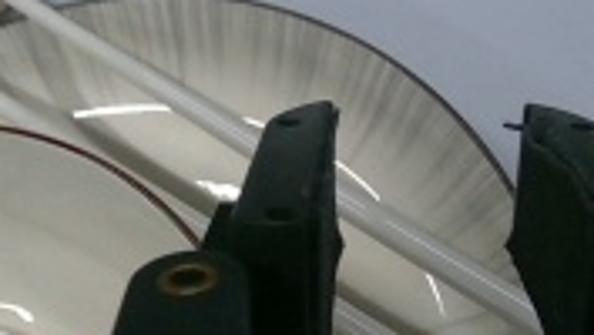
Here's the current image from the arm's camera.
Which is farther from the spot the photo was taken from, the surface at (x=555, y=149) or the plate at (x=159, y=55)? the plate at (x=159, y=55)
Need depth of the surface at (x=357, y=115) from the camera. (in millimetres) around 180 millimetres
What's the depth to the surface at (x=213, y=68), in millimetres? around 192 millimetres
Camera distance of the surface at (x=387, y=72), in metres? around 0.172 metres
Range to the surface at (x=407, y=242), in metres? around 0.172 metres
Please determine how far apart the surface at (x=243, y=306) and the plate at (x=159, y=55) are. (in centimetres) around 13.4 centimetres
